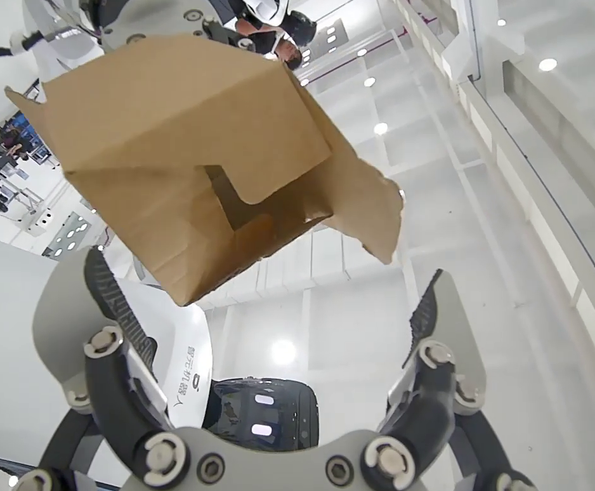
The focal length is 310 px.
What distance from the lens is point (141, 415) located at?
5.9cm

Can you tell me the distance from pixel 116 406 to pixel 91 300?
31mm

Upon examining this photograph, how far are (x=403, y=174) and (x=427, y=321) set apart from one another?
20.689ft

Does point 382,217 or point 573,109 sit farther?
point 573,109

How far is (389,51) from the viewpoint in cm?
763.8

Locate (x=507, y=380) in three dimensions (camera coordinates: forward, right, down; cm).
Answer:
(373.7, 258.5, 165.0)

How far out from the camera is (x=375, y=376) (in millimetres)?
4180

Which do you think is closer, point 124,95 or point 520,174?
point 124,95

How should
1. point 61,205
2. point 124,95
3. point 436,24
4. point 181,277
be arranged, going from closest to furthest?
1. point 124,95
2. point 181,277
3. point 61,205
4. point 436,24

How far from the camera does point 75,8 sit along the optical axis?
18.9 centimetres

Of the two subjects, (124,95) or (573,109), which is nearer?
(124,95)

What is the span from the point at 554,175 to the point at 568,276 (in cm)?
156.2

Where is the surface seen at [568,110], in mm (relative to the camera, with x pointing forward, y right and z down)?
(4261, 3725, -1869)

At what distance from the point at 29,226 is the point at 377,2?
934.6 centimetres

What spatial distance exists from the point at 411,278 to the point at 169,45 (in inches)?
195.56

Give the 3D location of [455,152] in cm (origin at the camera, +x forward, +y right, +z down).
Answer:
(566.0, 282.2, -166.6)

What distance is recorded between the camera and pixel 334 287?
5.146m

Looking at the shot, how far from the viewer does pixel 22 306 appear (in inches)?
11.18

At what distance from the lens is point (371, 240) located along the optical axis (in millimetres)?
131

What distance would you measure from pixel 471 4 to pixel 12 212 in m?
9.433

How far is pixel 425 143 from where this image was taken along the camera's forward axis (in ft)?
19.798

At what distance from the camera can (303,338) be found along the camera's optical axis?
16.160 ft

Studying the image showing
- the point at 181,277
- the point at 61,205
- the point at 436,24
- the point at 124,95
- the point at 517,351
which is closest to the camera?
the point at 124,95
